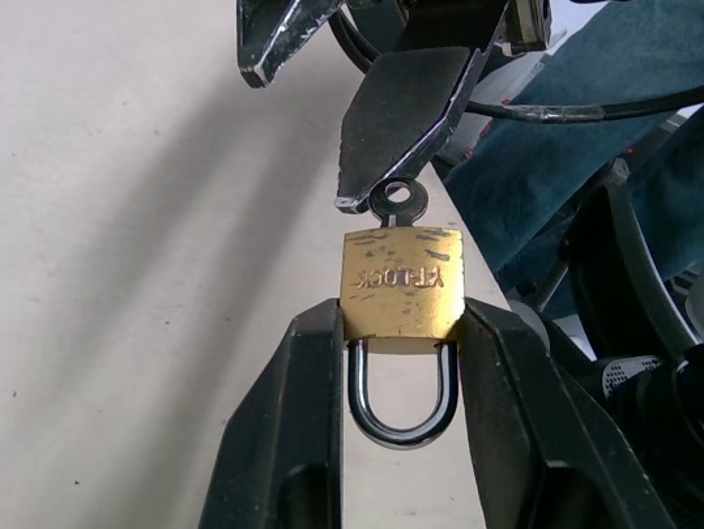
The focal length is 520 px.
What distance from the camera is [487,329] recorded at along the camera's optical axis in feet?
0.27

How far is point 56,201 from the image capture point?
0.596 ft

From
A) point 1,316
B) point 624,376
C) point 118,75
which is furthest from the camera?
point 624,376

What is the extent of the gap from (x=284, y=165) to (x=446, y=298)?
6.68 inches

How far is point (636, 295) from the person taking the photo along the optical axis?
0.41 metres

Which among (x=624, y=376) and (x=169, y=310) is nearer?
(x=169, y=310)

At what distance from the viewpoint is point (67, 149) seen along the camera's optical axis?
0.20 meters

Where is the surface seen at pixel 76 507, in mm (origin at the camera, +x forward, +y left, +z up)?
(125, 69, -61)

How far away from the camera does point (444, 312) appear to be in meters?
0.09

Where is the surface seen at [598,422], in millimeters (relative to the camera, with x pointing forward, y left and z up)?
(65, -32, -20)

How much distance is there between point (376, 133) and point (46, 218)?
126mm

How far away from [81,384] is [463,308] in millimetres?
114

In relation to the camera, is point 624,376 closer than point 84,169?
No

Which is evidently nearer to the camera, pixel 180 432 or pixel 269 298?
pixel 180 432

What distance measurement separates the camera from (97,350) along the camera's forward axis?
153mm

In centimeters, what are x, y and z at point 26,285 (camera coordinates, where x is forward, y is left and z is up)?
(15.6, 10.0, -0.6)

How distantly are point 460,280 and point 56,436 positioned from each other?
11.4 centimetres

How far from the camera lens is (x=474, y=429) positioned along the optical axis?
84mm

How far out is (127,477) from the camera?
134 millimetres

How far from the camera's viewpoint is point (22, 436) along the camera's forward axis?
0.13 meters

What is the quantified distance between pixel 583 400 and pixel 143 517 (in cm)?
11.6

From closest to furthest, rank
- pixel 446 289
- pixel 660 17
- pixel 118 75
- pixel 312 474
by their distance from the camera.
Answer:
pixel 312 474
pixel 446 289
pixel 118 75
pixel 660 17

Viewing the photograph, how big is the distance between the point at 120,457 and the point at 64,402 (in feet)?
0.07
